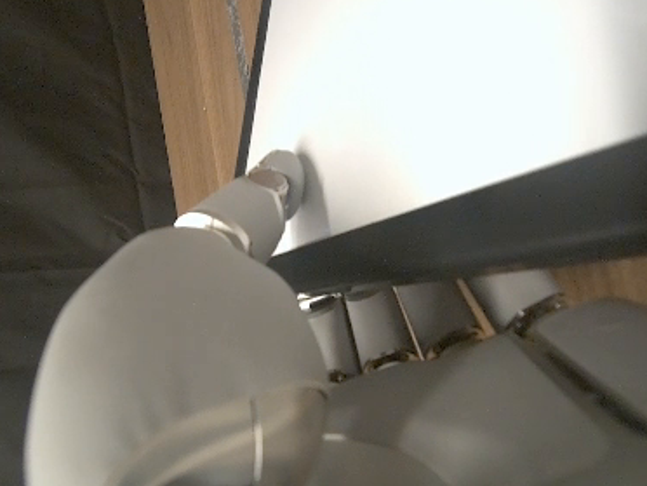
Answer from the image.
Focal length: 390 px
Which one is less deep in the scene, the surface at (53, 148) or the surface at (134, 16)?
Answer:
the surface at (53, 148)
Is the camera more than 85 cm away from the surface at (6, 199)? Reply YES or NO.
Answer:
NO
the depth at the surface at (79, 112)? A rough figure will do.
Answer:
50 cm
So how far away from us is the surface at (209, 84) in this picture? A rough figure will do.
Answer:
42 cm
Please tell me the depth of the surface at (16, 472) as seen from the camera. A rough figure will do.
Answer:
40 cm
